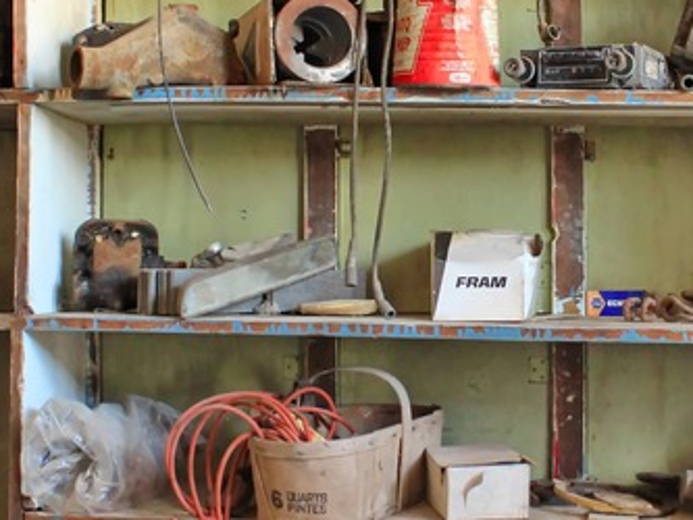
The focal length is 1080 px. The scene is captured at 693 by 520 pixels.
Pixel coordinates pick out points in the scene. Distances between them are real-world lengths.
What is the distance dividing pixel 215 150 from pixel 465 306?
2.88ft

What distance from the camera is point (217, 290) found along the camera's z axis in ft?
8.32

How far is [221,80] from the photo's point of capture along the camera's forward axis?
8.69ft

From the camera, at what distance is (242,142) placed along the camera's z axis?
2.96 m

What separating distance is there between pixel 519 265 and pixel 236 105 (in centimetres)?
76

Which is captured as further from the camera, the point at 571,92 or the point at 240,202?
the point at 240,202

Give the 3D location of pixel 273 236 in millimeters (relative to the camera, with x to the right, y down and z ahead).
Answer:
(-194, -63, 2937)

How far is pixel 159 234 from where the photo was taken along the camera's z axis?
2.97 m

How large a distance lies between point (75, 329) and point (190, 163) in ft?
1.85

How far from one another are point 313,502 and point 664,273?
1.16 m

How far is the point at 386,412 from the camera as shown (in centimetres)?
273

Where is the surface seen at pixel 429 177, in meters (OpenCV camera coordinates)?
(0.22, -0.22, 2.89)

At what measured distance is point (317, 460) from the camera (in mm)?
2304

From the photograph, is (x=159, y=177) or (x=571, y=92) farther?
(x=159, y=177)

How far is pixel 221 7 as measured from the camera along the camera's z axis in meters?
2.98

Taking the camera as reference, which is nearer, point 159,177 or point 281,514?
point 281,514

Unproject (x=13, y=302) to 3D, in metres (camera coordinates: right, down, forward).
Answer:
(-0.86, 0.11, 2.87)

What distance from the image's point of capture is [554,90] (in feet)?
8.10

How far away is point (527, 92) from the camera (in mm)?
2456

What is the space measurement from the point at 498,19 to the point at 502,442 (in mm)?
1102

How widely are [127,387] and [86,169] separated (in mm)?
599
